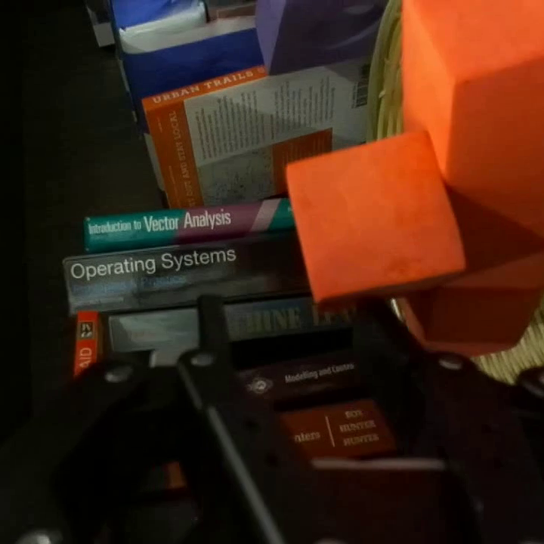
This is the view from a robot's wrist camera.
**Question:** Which is further into the scene, the orange block at x=375, y=216 or the red-brown book at x=338, y=430?
**Answer:** I think the red-brown book.

**Question:** Determine whether the orange block at x=375, y=216 is narrower than 3.4 in. Write 1 for yes and 0 for no.
**Answer:** 1

